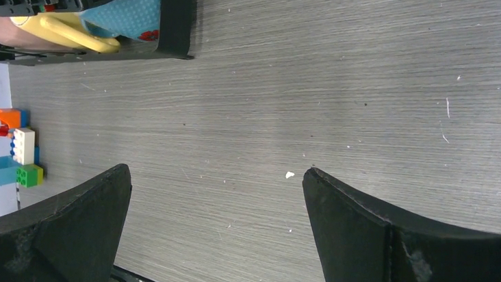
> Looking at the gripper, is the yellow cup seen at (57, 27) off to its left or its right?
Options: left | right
left
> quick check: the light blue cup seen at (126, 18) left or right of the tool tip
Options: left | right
left
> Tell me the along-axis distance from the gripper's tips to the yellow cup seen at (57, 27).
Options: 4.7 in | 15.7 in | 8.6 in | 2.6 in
8.6 in
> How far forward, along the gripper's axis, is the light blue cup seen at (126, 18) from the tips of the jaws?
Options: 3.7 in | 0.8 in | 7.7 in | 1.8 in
7.7 in
